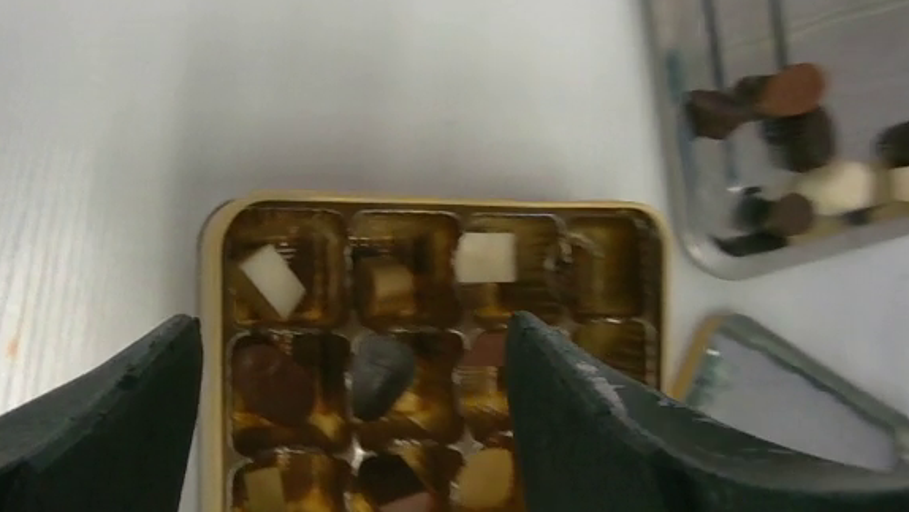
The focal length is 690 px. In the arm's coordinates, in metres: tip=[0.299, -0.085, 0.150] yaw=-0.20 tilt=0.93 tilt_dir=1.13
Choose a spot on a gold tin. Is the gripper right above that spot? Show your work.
Gold tin: pixel (361, 246)
Spot straight below the gripper: (268, 296)
Error right in the image ≈ 0.035 m
Error up in the image ≈ 0.017 m
Image right, in the arm's axes = (cos(yaw), sin(yaw)) = (cos(-0.20), sin(-0.20)) = (0.980, -0.199)
Image up, in the arm's axes = (-sin(yaw), cos(yaw)) = (0.199, 0.980)
Move = error right * image right + error up * image up = 0.035 * (0.980, -0.199) + 0.017 * (0.199, 0.980) = (0.038, 0.010) m
New position = tip + move = (0.299, -0.085) + (0.038, 0.010) = (0.337, -0.075) m
Distance to move = sqrt(0.038^2 + 0.010^2) = 0.039 m
Lined up (within 0.02 m)? 0.039 >= 0.02, so no
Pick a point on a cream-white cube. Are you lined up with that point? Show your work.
Cream-white cube: pixel (486, 251)
Spot straight below the gripper: (268, 296)
Error right in the image ≈ 0.087 m
Error up in the image ≈ 0.015 m
Image right, in the arm's axes = (cos(yaw), sin(yaw)) = (cos(-0.20), sin(-0.20)) = (0.980, -0.199)
Image up, in the arm's axes = (-sin(yaw), cos(yaw)) = (0.199, 0.980)
Move = error right * image right + error up * image up = 0.087 * (0.980, -0.199) + 0.015 * (0.199, 0.980) = (0.088, -0.003) m
New position = tip + move = (0.299, -0.085) + (0.088, -0.003) = (0.387, -0.088) m
Distance to move = sqrt(0.088^2 + (-0.003)^2) = 0.088 m
Lined up (within 0.02 m)? 0.088 >= 0.02, so no
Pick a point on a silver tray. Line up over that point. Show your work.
Silver tray: pixel (889, 5)
Spot straight below the gripper: (268, 296)
Error right in the image ≈ 0.357 m
Error up in the image ≈ 0.150 m
Image right, in the arm's axes = (cos(yaw), sin(yaw)) = (cos(-0.20), sin(-0.20)) = (0.980, -0.199)
Image up, in the arm's axes = (-sin(yaw), cos(yaw)) = (0.199, 0.980)
Move = error right * image right + error up * image up = 0.357 * (0.980, -0.199) + 0.150 * (0.199, 0.980) = (0.380, 0.076) m
New position = tip + move = (0.299, -0.085) + (0.380, 0.076) = (0.679, -0.009) m
Distance to move = sqrt(0.380^2 + 0.076^2) = 0.388 m
Lined up before the move (within 0.02 m)? 0.388 >= 0.02, so no
